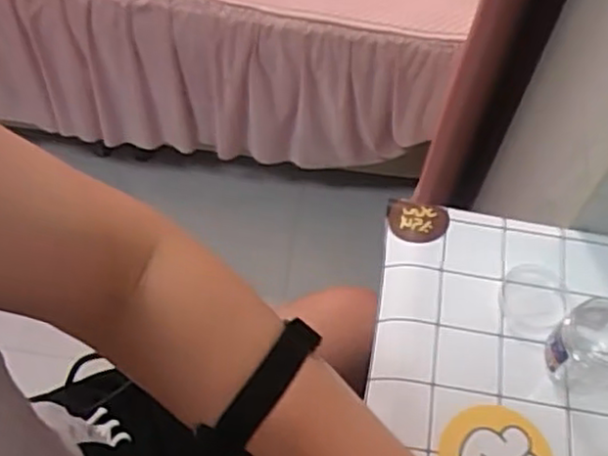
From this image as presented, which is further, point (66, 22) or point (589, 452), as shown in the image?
point (66, 22)

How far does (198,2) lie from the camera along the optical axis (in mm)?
1022

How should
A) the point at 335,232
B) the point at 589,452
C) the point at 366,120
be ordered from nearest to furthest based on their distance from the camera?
the point at 589,452, the point at 366,120, the point at 335,232

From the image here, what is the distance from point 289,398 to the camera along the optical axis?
0.376 metres

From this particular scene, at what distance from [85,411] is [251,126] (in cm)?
70.9

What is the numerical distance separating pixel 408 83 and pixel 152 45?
41.4cm

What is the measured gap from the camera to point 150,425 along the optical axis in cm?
61.3

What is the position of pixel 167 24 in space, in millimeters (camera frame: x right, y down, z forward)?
(-209, -313, 1066)

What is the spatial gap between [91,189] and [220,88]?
82.3cm

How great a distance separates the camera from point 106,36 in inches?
43.85

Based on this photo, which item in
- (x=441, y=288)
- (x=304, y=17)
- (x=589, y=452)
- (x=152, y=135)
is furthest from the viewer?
(x=152, y=135)

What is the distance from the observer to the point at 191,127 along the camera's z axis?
1251 millimetres

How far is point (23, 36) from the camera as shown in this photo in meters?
1.142

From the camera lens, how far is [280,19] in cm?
102.4

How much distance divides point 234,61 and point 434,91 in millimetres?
321

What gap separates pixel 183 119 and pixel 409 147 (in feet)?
1.329

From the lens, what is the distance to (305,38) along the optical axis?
1040 mm

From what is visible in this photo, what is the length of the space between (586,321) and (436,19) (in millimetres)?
670

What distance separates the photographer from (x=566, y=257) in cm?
55.4

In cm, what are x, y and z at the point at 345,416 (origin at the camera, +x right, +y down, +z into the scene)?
(2.3, 10.4, 37.9)

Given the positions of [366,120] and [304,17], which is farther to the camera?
[366,120]

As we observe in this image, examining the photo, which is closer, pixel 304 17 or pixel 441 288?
pixel 441 288

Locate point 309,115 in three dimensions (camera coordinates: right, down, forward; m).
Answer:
(0.010, -0.188, 1.157)
